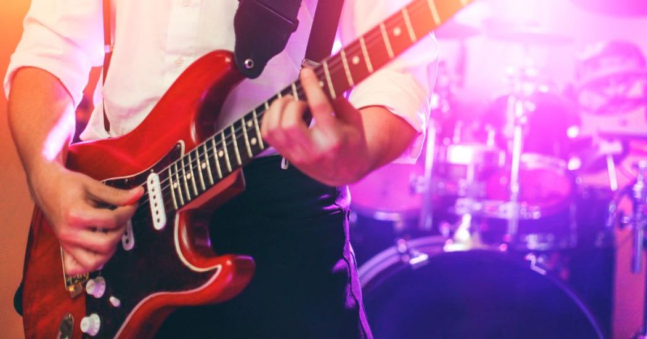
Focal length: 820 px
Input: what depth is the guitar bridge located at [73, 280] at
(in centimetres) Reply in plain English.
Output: From where the picture was taken, the guitar bridge located at [73, 280] is about 116.5 cm away.
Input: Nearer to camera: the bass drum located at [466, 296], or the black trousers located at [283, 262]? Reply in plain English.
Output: Looking at the bass drum located at [466, 296] and the black trousers located at [283, 262], what sits nearer the lens is the black trousers.
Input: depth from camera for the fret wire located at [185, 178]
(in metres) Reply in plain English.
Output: In camera coordinates, the fret wire located at [185, 178] has a depth of 1.056 m.
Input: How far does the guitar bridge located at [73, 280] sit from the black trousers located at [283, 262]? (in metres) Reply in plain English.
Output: The vector from the black trousers located at [283, 262] to the guitar bridge located at [73, 280] has a length of 0.311 m.
